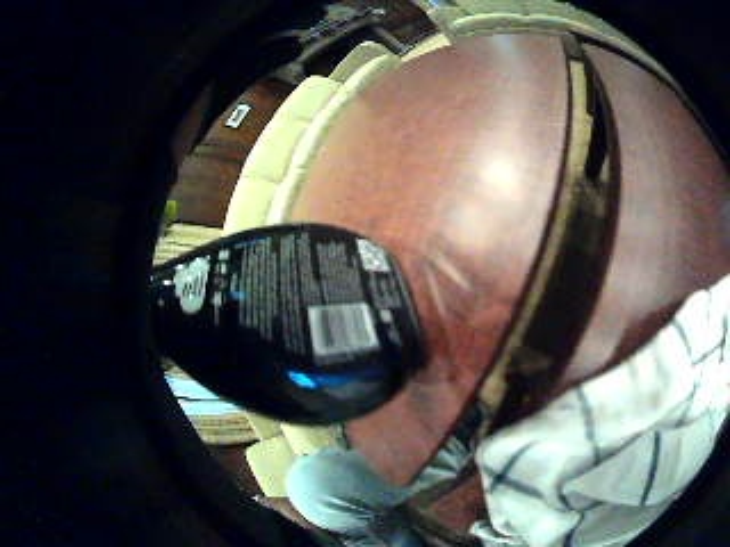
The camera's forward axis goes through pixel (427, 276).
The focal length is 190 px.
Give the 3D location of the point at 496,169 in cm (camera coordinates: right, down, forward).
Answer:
(4.0, -6.2, 9.3)

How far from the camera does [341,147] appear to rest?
0.812 feet

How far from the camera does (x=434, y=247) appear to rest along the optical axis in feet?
0.366

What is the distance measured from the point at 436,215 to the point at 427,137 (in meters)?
0.079

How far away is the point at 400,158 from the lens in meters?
0.143

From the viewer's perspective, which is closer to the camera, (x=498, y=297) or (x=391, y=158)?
(x=498, y=297)

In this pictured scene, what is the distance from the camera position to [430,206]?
0.117 meters

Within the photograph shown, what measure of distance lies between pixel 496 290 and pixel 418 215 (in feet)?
0.232

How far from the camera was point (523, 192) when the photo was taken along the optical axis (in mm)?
84

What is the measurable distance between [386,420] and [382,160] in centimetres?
24.0

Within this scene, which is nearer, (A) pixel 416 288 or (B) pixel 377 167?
(A) pixel 416 288

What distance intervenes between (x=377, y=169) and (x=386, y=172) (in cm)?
1.8

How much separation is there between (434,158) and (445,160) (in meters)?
0.012

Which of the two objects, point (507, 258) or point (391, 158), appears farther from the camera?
point (391, 158)

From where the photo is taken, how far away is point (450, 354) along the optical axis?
0.099m

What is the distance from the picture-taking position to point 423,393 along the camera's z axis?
10.6 centimetres

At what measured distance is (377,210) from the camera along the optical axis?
5.83 inches

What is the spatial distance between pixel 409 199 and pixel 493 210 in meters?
0.064

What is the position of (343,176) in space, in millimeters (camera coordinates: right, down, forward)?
(-111, -130, 206)

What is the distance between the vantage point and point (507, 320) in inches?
3.30

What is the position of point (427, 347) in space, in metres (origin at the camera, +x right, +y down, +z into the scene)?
(0.000, 0.043, 0.107)

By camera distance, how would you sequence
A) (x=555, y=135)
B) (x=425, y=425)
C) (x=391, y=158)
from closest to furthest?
(x=555, y=135) → (x=425, y=425) → (x=391, y=158)

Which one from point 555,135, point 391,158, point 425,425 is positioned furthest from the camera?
point 391,158
